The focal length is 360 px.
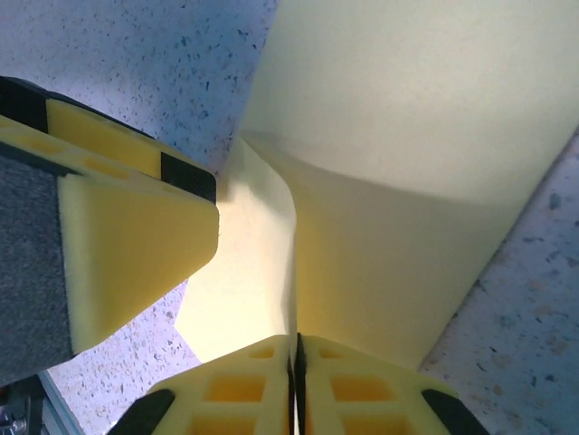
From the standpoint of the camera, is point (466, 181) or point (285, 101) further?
point (285, 101)

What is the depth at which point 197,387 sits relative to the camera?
65 mm

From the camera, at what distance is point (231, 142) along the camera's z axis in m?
0.139

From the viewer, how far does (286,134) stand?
12.1 cm

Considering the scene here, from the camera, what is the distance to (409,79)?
0.093 metres

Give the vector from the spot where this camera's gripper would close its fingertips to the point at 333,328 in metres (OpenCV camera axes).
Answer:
(0.012, -0.001, 0.017)

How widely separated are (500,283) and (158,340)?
0.158m

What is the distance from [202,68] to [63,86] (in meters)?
0.174

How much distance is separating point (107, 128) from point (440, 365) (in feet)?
0.416

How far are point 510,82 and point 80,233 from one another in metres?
0.094

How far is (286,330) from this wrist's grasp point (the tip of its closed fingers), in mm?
28

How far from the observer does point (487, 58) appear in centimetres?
8.1

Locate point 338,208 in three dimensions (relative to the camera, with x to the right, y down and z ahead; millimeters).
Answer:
(15, -4, 108)

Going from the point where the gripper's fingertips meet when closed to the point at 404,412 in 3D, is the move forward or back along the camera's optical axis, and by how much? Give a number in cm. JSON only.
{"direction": "back", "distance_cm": 3.6}

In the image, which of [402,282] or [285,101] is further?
[285,101]

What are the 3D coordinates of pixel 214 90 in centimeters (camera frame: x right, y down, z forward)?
(-3.1, -5.4, 14.5)

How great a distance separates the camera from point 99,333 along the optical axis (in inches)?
2.70

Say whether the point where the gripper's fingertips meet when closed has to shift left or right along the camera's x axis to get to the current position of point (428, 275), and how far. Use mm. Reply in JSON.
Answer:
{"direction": "right", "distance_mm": 34}

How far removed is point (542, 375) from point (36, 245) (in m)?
0.103

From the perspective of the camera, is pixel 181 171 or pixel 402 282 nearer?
pixel 402 282

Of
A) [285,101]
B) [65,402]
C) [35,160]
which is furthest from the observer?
[65,402]

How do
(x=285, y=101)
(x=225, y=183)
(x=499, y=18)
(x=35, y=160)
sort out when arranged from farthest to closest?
(x=225, y=183) > (x=285, y=101) > (x=499, y=18) > (x=35, y=160)

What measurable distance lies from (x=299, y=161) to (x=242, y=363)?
6.7cm

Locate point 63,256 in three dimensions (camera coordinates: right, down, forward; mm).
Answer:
(-40, 6, 62)

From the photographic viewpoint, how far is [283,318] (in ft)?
0.399

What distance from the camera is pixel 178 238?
0.081 m

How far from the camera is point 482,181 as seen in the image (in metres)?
0.082
